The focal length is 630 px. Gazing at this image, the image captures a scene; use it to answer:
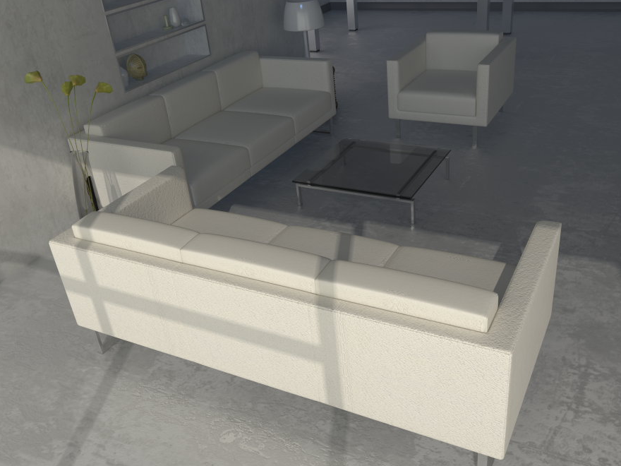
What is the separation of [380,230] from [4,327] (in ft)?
6.63

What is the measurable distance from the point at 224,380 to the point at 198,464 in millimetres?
429

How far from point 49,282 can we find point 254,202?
1.31 m

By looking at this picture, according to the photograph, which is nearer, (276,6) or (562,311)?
(562,311)

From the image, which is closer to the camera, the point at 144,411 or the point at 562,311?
the point at 144,411

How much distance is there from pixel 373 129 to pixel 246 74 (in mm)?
1083

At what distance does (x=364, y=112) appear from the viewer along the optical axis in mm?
5370

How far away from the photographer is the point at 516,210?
11.9 feet

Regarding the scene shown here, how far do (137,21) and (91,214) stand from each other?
2.23 m

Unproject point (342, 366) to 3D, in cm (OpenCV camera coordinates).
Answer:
(11, 45, 209)

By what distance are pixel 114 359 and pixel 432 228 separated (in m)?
1.83

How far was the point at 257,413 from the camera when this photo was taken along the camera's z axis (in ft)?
8.01

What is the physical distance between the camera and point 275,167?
14.8 feet

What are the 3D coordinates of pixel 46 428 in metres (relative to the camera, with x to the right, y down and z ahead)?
(-1.04, 0.77, 2.49)

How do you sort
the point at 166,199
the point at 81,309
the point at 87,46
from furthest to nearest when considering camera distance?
the point at 87,46, the point at 166,199, the point at 81,309

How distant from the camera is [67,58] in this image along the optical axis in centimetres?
366

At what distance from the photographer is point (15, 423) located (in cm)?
253

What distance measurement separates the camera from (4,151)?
11.2 feet

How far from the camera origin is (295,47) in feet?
19.1

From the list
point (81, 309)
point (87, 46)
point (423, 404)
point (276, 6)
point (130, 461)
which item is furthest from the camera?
point (276, 6)

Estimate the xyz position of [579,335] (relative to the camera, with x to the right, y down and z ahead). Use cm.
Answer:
(114, 44, 264)

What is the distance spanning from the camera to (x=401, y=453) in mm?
2201

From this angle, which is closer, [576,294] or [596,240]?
[576,294]
